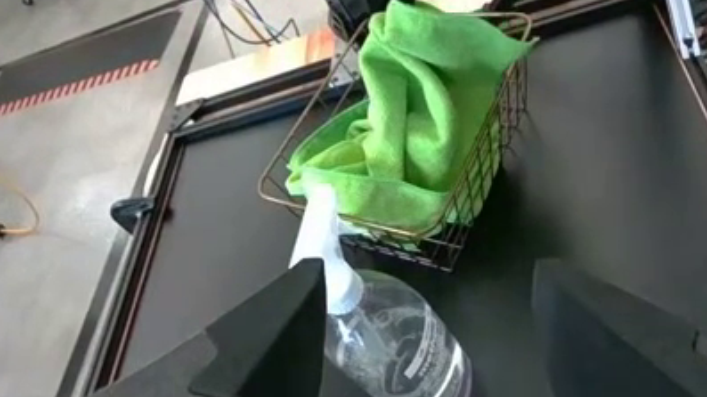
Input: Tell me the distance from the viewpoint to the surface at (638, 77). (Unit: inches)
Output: 25.3 in
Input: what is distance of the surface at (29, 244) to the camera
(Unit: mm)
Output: 2635 mm
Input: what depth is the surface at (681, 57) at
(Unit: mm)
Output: 634 mm
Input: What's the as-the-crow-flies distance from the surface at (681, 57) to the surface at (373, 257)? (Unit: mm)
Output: 419 mm
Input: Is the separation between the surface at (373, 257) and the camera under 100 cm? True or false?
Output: true
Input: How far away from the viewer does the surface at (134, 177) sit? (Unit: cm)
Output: 261.5 cm
